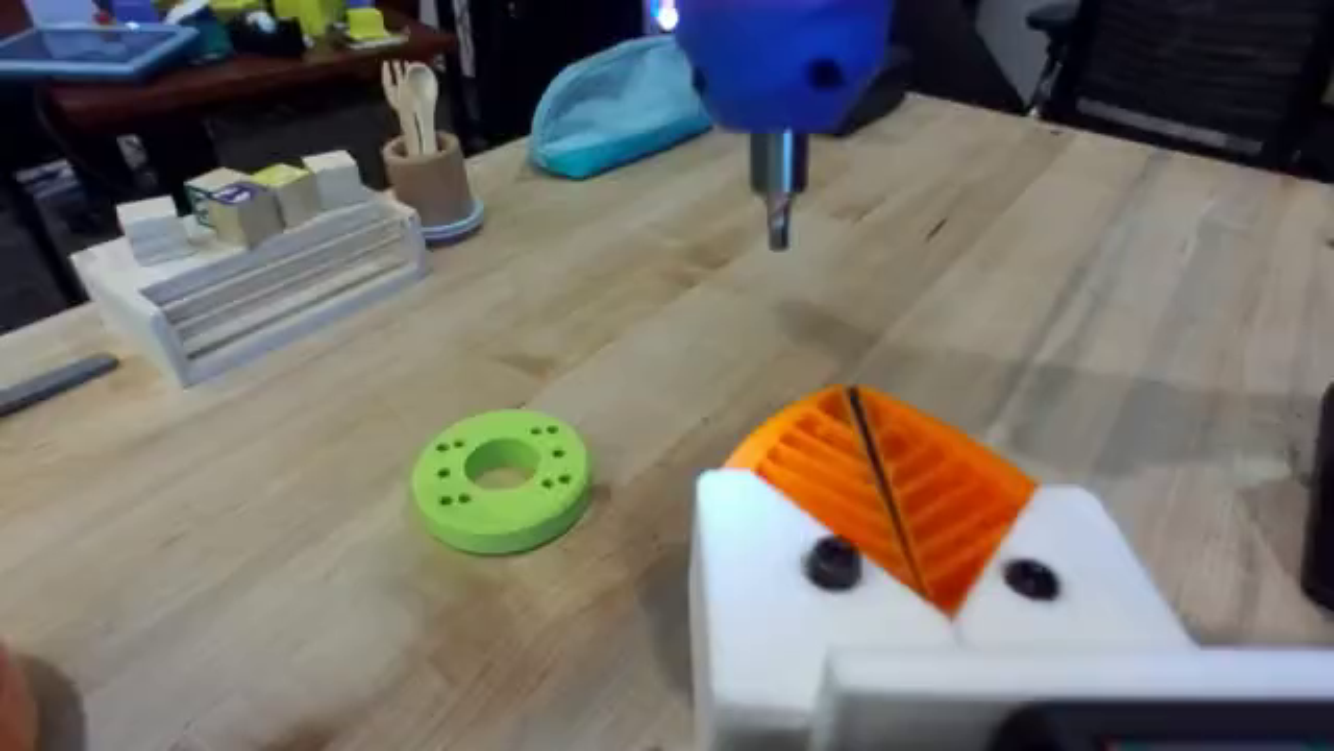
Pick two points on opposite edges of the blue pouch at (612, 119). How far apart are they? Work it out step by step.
Physical size ≈ 9.7 cm
Endpoints: (589, 58), (628, 161)
Apparent size = √((628 − 589)² + (161 − 58)²) = 110 px
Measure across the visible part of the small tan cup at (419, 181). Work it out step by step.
Physical size ≈ 5.7 cm
Endpoints: (393, 187), (466, 171)
Apparent size = √((466 − 393)² + (187 − 171)²) = 75 px
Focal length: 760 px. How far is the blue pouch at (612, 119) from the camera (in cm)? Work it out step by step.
Depth = focal length × physical size / apparent size = 760 × 9.7 / 110 = 67.0 cm
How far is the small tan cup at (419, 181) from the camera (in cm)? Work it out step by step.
Depth = focal length × physical size / apparent size = 760 × 5.7 / 75 = 57.8 cm
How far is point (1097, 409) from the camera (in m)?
0.456
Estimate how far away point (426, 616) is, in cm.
33.4
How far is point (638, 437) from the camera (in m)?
0.430
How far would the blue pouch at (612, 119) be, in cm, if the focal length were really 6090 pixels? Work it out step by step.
Depth = focal length × physical size / apparent size = 6090 × 9.7 / 110 = 537.0 cm
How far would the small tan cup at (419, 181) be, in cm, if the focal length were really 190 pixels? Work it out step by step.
Depth = focal length × physical size / apparent size = 190 × 5.7 / 75 = 14.4 cm
